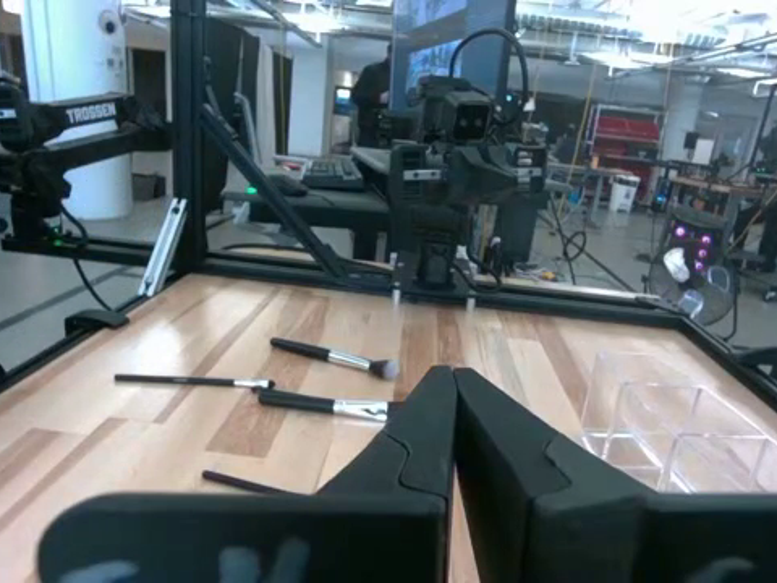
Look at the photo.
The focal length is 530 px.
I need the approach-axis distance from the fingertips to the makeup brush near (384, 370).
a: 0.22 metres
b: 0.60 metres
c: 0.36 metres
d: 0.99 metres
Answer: c
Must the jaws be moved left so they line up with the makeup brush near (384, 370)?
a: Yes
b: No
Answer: a
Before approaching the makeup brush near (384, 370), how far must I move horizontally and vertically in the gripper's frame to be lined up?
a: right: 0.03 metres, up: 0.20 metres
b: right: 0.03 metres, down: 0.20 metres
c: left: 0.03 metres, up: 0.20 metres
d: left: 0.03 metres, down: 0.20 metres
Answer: d
